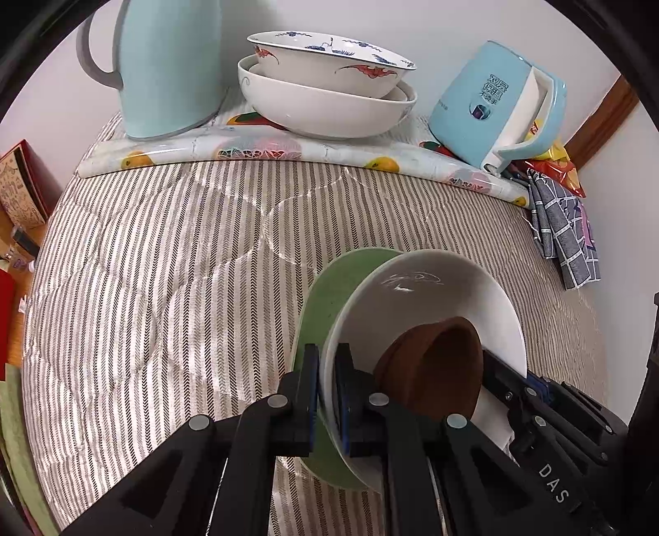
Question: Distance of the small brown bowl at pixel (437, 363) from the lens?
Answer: It's roughly 0.120 m from the lens.

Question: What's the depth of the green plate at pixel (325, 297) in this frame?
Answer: Maybe 0.144 m.

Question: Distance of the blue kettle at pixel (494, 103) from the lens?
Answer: Roughly 0.205 m.

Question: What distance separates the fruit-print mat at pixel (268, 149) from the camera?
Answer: It's 0.202 m away.

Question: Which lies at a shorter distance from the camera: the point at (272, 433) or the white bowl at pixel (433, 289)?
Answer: The point at (272, 433) is in front.

